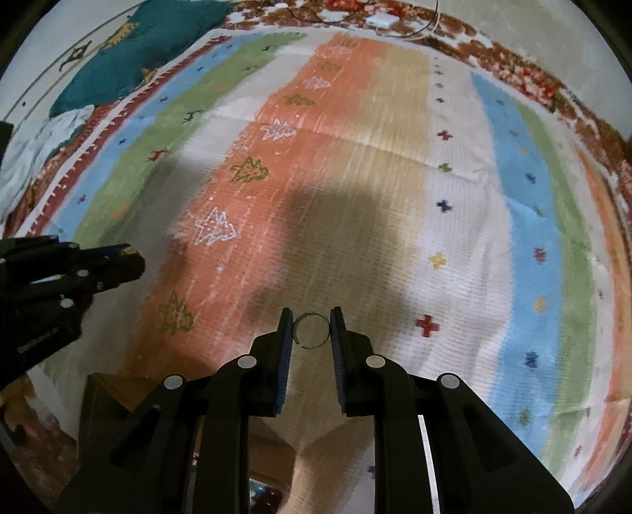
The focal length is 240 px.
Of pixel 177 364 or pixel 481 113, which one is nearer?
pixel 177 364

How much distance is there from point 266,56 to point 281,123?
9.77 inches

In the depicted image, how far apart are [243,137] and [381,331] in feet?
0.795

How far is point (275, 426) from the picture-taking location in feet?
0.468

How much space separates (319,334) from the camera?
16.8 centimetres

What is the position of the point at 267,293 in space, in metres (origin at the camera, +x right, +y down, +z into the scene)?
(-0.036, 0.026, 0.179)

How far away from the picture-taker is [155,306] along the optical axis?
174 millimetres

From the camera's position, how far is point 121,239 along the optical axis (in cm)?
19.6

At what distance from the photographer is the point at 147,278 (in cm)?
18.2

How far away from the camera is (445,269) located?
0.183 m

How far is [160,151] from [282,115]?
0.163 metres

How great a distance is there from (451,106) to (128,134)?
51.7cm

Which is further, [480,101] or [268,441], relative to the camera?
[480,101]

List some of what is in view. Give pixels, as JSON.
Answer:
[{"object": "thin ring", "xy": [312, 330]}]

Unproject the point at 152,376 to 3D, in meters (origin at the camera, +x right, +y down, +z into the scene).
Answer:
(-0.135, 0.098, 0.152)

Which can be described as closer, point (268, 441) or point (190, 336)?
point (268, 441)

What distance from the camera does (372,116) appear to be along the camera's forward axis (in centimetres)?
25.7

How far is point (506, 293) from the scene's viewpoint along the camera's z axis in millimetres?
171
